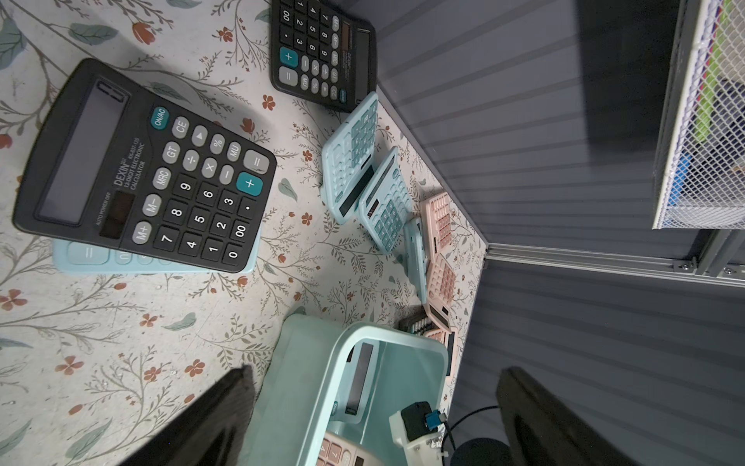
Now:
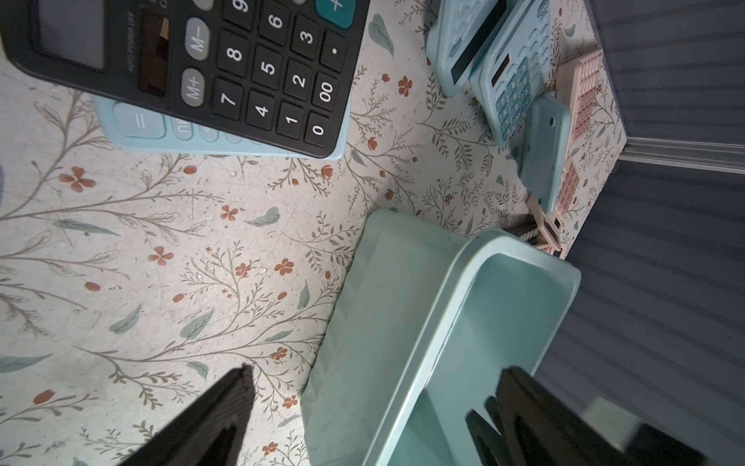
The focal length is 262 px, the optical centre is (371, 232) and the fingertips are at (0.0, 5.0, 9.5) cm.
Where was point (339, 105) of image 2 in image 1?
[250, 238]
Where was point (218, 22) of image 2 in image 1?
[168, 195]
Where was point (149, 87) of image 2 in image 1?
[109, 233]
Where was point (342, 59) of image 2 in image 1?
[253, 212]
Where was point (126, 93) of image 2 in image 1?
[89, 238]
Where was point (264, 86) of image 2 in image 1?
[196, 229]
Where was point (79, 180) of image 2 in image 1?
[12, 300]
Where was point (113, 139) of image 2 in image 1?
[59, 266]
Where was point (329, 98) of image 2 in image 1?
[242, 234]
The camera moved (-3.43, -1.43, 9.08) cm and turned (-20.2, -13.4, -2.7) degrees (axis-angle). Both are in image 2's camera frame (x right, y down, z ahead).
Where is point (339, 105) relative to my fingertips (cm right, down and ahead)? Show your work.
Match in image 1: (250, 238)
Lens distortion: small, but non-square pixels can throw off triangulation
Depth by eye ~ 16.8 cm
Right of the camera ~ -2.1 cm
Down from the camera ~ -7.7 cm
From the fingertips = (right, down, depth) - fingertips = (-2.1, -7.7, 16.8) - (0.0, 5.0, 9.5) = (-2.1, -12.7, 7.3) cm
Between the fingers? no
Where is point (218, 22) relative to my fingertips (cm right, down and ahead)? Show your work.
Match in image 1: (168, 195)
Lens distortion: small, but non-square pixels can throw off triangulation
Depth by eye ~ 13.1 cm
Right of the camera ~ -7.7 cm
Down from the camera ~ -9.9 cm
From the fingertips = (right, down, depth) - fingertips = (-7.7, -9.9, 13.1) - (0.0, 5.0, 9.5) = (-7.7, -14.9, 3.6) cm
Between the fingers? no
